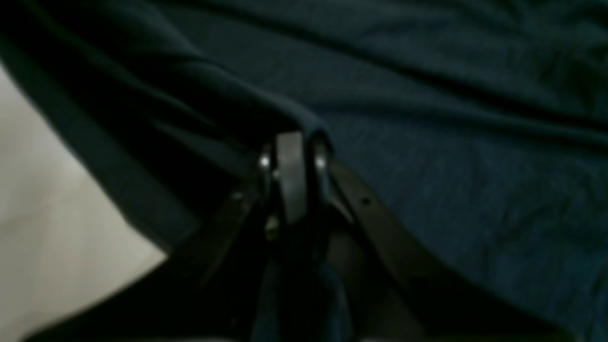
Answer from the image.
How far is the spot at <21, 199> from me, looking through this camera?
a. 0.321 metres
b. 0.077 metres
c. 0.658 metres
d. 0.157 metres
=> d. 0.157 metres
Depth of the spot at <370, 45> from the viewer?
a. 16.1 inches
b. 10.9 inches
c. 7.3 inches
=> c. 7.3 inches
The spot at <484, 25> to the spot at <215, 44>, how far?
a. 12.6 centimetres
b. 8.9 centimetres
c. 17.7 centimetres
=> c. 17.7 centimetres
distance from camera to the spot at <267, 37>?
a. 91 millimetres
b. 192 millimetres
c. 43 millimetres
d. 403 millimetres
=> b. 192 millimetres
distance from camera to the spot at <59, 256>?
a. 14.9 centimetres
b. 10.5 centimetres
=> a. 14.9 centimetres
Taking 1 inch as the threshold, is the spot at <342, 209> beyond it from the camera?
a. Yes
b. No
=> a. Yes
